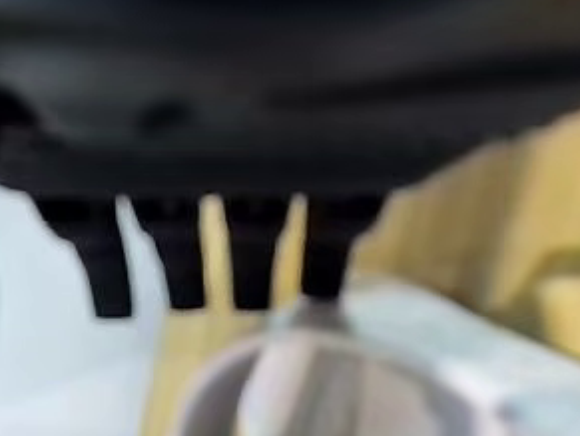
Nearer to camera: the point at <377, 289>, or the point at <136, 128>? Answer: point at <136, 128>
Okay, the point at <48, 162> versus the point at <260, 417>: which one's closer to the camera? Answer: point at <48, 162>
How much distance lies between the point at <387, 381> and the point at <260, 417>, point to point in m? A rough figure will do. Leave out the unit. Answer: 0.04
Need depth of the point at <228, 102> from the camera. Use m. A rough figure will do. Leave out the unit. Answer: 0.06
